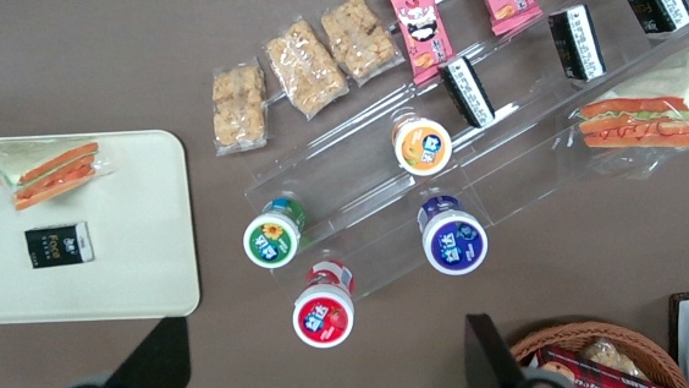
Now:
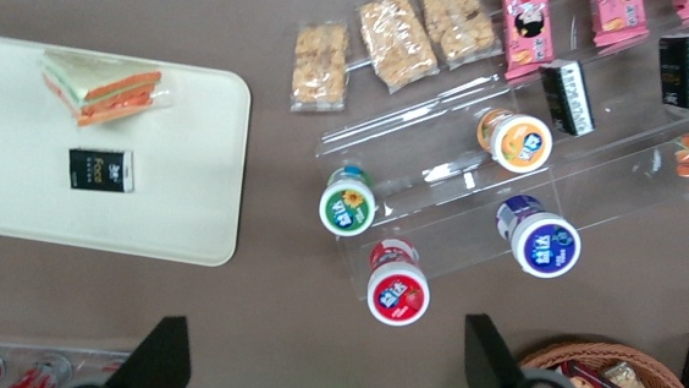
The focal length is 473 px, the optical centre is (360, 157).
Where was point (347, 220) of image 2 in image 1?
[272, 253]
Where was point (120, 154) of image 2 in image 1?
[72, 227]
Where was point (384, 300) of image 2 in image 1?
[309, 325]
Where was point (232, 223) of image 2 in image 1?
[192, 272]
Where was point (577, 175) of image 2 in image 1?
[514, 162]
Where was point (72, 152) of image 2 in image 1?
[28, 234]
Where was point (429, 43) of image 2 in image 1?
[335, 65]
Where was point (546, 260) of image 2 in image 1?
[456, 257]
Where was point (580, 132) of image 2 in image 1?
[483, 123]
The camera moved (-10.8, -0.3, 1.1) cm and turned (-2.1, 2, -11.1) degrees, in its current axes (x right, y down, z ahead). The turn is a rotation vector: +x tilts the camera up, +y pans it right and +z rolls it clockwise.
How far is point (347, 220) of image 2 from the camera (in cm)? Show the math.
In image 1: (272, 253)
Lens distortion: small
Corrected for the turn = (272, 253) rotated by (2.1, -2, 11.1) degrees = (240, 216)
Disparity in x = 240 - 347 = -107 px
Pixels from centre = 240 - 360 = -120 px
Depth = (focal length × move right - pixels from centre × move ahead) / disparity = (473 × (-10.8) - (-120) × 1.1) / (-107) = (-5108.4 - (-132)) / (-107) = -4976.4 / (-107) = 46.5 cm
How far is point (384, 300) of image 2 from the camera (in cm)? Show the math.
In image 1: (309, 325)
Lens distortion: small
Corrected for the turn = (309, 325) rotated by (2.1, -2, 11.1) degrees = (263, 292)
Disparity in x = 263 - 384 = -121 px
Pixels from centre = 263 - 360 = -97 px
Depth = (focal length × move right - pixels from centre × move ahead) / disparity = (473 × (-10.8) - (-97) × 1.1) / (-121) = (-5108.4 - (-106.7)) / (-121) = -5001.7 / (-121) = 41.3 cm
